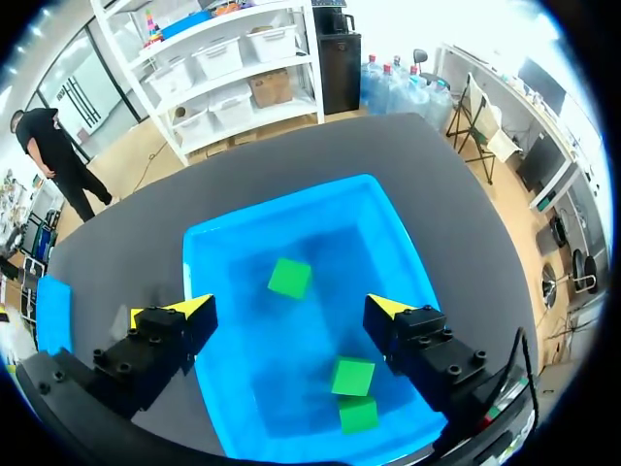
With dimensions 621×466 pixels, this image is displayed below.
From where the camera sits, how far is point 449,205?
0.212 m

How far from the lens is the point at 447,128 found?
1267 mm

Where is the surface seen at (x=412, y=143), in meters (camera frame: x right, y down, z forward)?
(0.180, -0.132, 0.268)

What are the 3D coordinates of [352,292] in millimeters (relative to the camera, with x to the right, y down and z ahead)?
(51, 62, 183)

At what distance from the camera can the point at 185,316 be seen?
3.29 inches

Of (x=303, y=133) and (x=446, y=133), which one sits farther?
(x=446, y=133)

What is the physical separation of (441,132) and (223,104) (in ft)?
5.043

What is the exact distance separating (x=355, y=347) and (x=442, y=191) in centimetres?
22.0

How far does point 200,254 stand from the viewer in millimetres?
165

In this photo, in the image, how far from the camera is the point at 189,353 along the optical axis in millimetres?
74

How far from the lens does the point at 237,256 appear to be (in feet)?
0.680

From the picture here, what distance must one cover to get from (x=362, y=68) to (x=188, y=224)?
163.0 cm

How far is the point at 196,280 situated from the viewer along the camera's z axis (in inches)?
5.79

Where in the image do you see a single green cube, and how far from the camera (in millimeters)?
[289, 278], 167 millimeters

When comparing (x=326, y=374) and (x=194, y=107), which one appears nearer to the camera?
(x=326, y=374)

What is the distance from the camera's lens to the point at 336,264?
197mm

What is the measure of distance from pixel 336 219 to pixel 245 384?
184mm

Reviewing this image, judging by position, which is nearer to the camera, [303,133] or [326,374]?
[326,374]
